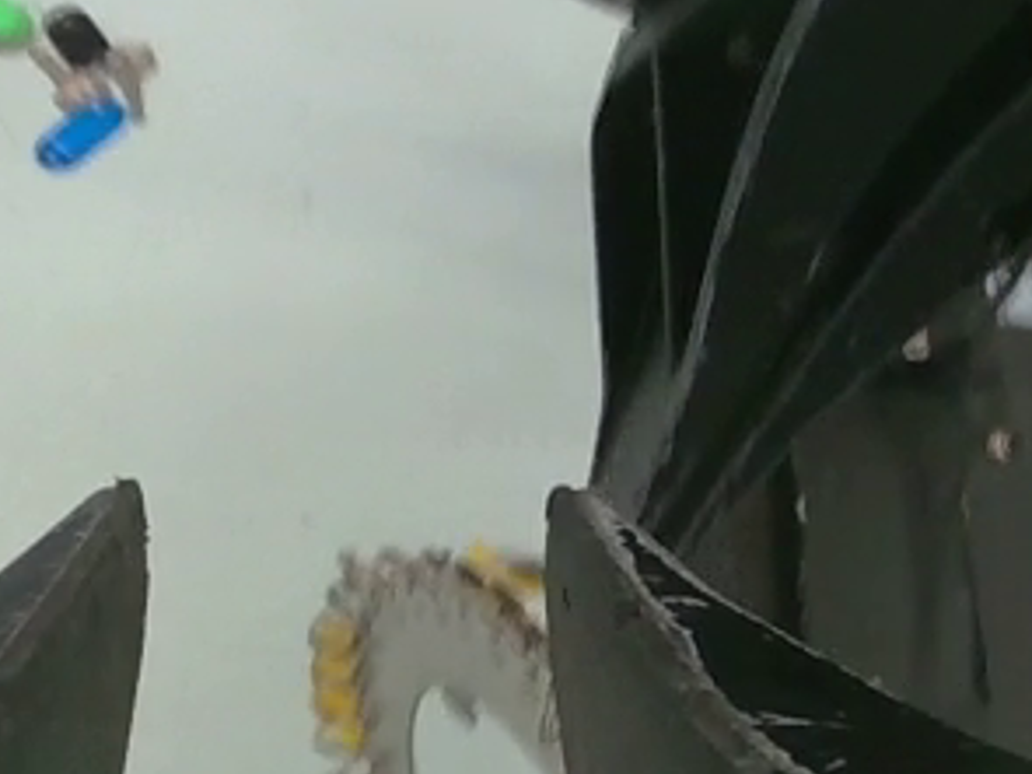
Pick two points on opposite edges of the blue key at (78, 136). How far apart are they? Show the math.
Real size ≈ 4.8 cm
Opposite edges: (40, 166), (121, 105)
Apparent size = sqrt((121 - 40)^2 + (166 - 105)^2) = 101 px
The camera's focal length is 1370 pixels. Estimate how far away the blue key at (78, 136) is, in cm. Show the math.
Depth = focal length * real size / apparent size = 1370 * 4.8 / 101 = 65.1 cm
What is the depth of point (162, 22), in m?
0.68
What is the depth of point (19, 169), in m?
0.61
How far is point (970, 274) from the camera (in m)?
0.17
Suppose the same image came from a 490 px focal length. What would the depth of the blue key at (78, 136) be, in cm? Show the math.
Depth = focal length * real size / apparent size = 490 * 4.8 / 101 = 23.3 cm
